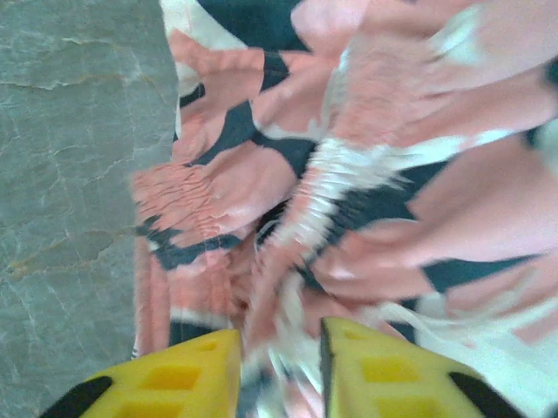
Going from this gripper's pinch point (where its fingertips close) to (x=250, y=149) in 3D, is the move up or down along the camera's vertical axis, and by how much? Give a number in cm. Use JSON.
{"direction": "up", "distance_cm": 6.1}

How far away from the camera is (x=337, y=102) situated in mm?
143

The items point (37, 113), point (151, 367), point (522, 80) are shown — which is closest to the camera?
point (151, 367)

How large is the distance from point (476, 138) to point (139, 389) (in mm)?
141

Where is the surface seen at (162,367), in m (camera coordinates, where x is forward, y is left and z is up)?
(0.070, 0.023, -0.033)

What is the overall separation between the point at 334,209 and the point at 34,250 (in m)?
0.164

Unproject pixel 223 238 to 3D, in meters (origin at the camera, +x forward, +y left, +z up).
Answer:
(0.144, 0.021, -0.012)

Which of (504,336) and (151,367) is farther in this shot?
(504,336)

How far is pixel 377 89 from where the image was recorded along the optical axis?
0.138 m

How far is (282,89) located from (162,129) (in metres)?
0.067

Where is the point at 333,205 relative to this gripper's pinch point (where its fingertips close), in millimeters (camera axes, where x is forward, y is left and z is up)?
(49, -23, 36)

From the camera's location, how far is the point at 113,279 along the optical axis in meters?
0.186

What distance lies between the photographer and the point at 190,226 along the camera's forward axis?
14.3 cm

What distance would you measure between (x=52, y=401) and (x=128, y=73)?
0.190 meters

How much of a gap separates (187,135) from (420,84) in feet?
0.333

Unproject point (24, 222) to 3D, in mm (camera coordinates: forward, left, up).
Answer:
(184, 135, -7)

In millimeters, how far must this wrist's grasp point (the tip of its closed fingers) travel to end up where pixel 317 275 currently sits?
53

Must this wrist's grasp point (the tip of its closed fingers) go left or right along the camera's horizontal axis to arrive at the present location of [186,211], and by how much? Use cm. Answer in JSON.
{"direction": "left", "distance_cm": 3.8}

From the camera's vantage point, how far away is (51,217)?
0.183 metres

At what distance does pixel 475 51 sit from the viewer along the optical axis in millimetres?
134

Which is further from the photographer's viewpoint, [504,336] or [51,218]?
[51,218]

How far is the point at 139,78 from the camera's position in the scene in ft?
0.564

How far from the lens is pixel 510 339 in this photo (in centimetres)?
14.0

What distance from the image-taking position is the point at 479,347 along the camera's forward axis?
140 mm

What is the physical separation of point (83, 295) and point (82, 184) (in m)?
0.062

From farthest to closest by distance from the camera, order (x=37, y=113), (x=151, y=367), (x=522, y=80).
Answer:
(x=37, y=113) → (x=522, y=80) → (x=151, y=367)

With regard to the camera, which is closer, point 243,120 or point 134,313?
point 243,120
